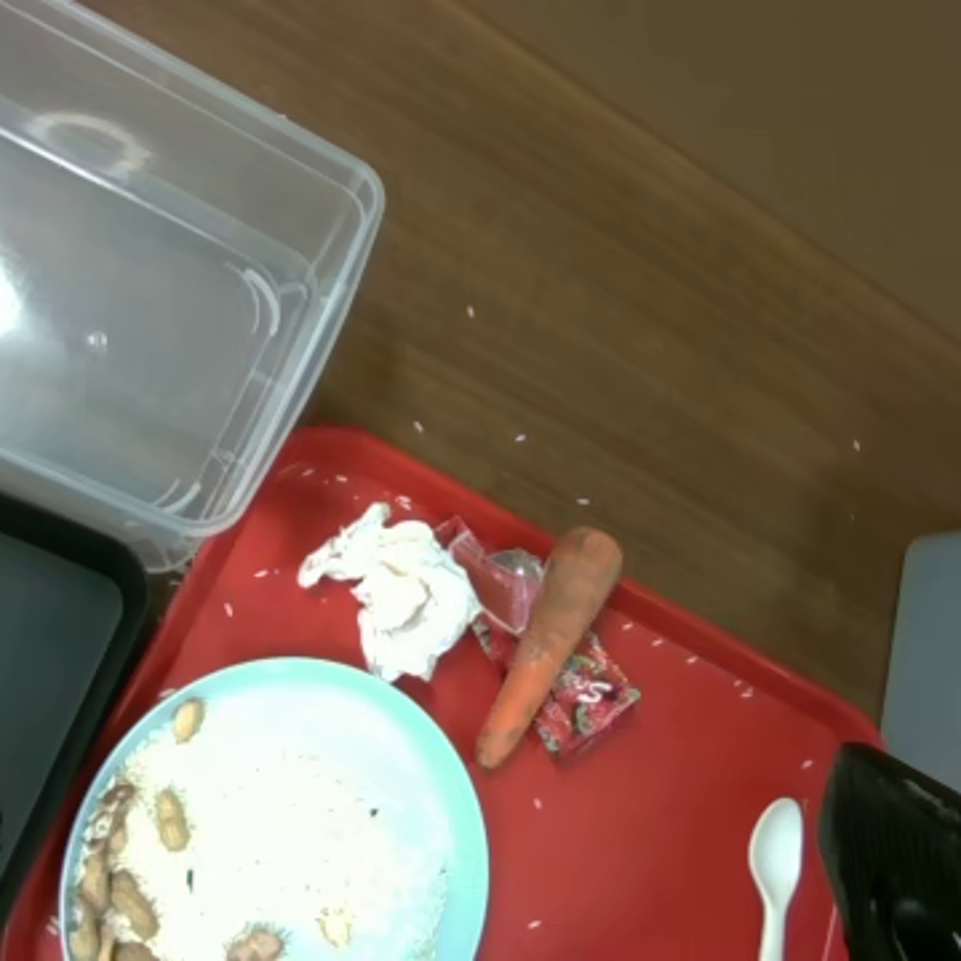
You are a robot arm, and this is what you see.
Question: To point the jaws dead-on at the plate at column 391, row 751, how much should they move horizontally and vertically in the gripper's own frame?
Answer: 0.008 metres to the left; 0.223 metres down.

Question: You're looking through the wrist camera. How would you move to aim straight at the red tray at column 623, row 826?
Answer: 0.111 metres to the right; 0.283 metres down.

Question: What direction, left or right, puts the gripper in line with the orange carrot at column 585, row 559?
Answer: Right.

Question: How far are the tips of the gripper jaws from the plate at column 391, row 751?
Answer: 0.329 metres.

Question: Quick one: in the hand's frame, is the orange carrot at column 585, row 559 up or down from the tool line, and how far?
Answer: 0.152 metres down.

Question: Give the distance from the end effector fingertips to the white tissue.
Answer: 0.314 metres.

